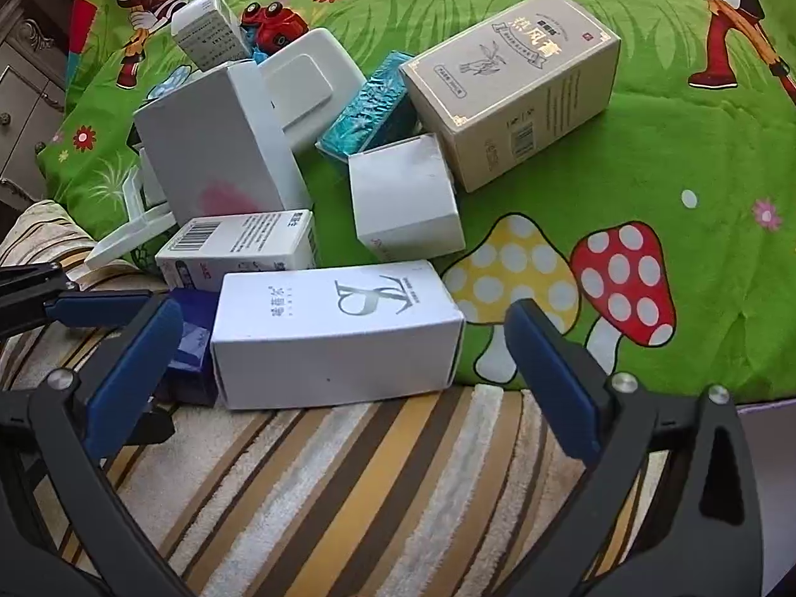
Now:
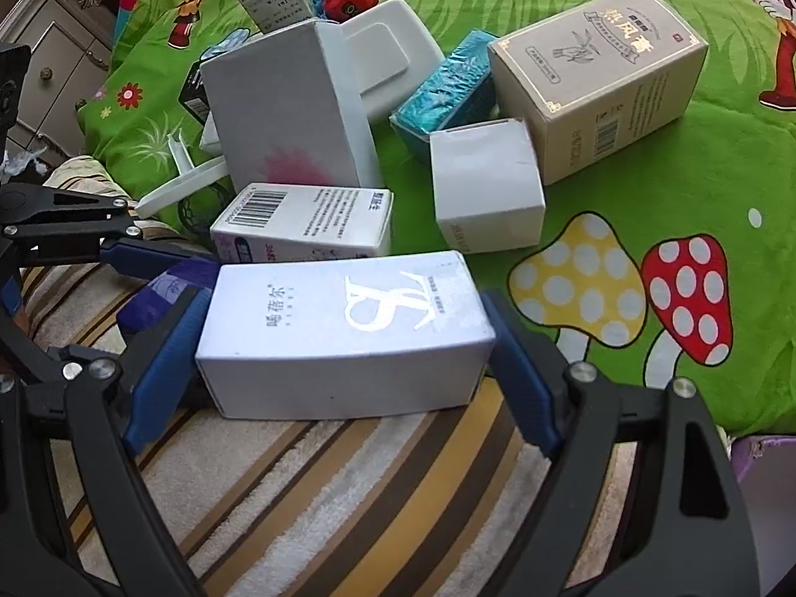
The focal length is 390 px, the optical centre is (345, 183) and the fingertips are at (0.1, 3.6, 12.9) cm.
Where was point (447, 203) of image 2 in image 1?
[366, 219]
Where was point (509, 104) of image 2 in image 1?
[425, 120]
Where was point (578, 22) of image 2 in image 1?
[486, 35]
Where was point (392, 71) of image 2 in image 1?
[317, 100]
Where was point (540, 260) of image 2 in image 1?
[468, 263]
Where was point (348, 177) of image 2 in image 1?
[274, 204]
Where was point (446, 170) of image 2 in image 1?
[363, 189]
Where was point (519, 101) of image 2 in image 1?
[431, 117]
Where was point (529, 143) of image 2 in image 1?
[440, 157]
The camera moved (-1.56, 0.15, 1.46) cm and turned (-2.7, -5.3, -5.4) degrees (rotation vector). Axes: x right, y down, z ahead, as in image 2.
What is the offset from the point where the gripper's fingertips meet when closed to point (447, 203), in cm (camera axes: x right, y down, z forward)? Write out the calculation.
Same point in image 1: (366, 219)
Lens distortion: small
Without the rotation = (366, 219) rotated by (2.7, 5.3, 5.4) degrees = (400, 204)
Shift in x = 400 − 447 = -47 px
Pixels from centre = 400 − 345 = 55 px
Depth = (focal length × move right − pixels from centre × move ahead) / shift = (390 × (-1.56) − 55 × 1.46) / (-47) = (-608.4 − 80.3) / (-47) = -688.7 / (-47) = 14.7 cm
Right of the camera = (x − centre x) × depth / focal length = (447 − 345) × 14.7 / 390 = 3.8 cm
Down from the camera = (y − centre y) × depth / focal length = (203 − 183) × 14.7 / 390 = 0.8 cm
From the fingertips = (right, down, depth) − fingertips = (3.8, 0.8, 14.7) − (0.1, 3.6, 12.9) = (3.7, -2.8, 1.8) cm
Would the fingertips close on that exact spot? no
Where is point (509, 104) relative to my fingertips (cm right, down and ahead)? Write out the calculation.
Same point in image 1: (425, 120)
Lens distortion: too large to triangulate
Estimated depth ≈ 16.0 cm
Right of the camera ≈ 7.3 cm
Down from the camera ≈ -3.5 cm
From the fingertips = (right, down, depth) − fingertips = (7.3, -3.5, 16.0) − (0.1, 3.6, 12.9) = (7.2, -7.1, 3.1) cm
Would the fingertips close on that exact spot? no
